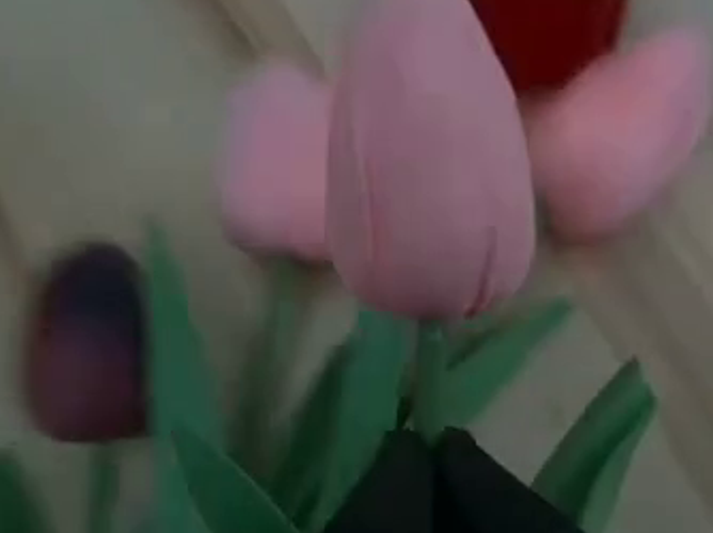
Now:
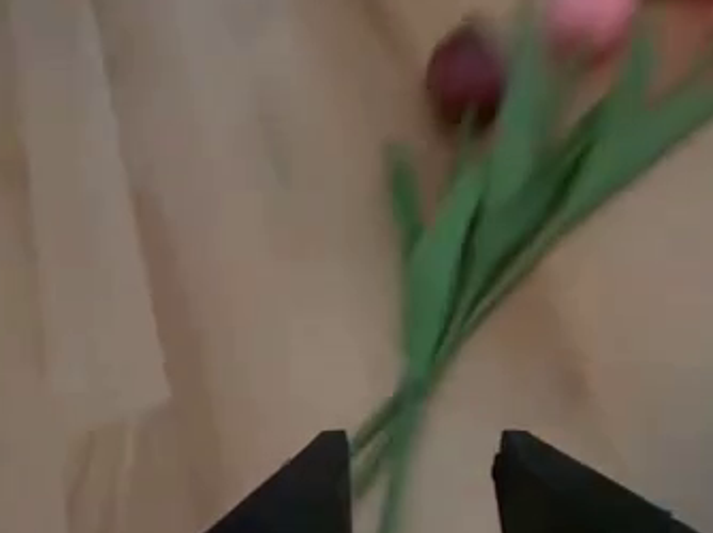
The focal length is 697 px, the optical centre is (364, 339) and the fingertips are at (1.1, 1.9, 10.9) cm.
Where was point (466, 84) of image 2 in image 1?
[89, 397]
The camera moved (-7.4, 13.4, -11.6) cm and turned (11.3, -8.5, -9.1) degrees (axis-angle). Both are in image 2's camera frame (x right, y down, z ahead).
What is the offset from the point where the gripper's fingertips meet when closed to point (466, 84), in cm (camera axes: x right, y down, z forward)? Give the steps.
Same point in image 1: (89, 397)
Lens distortion: small
With the camera's turn undone = (89, 397) rotated by (-11.3, 8.5, 9.1) degrees = (180, 497)
Disparity in y = 497 - 84 = 413 px
Pixels from centre = 497 - 339 = 158 px
Depth = (focal length * move down - pixels from centre * move ahead) / disparity = (697 * 13.4 - 158 * (-11.6)) / 413 = (9339.8 - (-1832.8)) / 413 = 11172.6 / 413 = 27.1 cm
Right of the camera = (x - centre x) * depth / focal length = (466 - 364) * 27.1 / 697 = 4.0 cm
Down from the camera = (y - centre y) * depth / focal length = (84 - 339) * 27.1 / 697 = -9.9 cm
Offset = (right, down, depth) - fingertips = (4.0, -9.9, 27.1) - (1.1, 1.9, 10.9) = (2.9, -11.8, 16.2) cm
Is that point where the fingertips would close? no
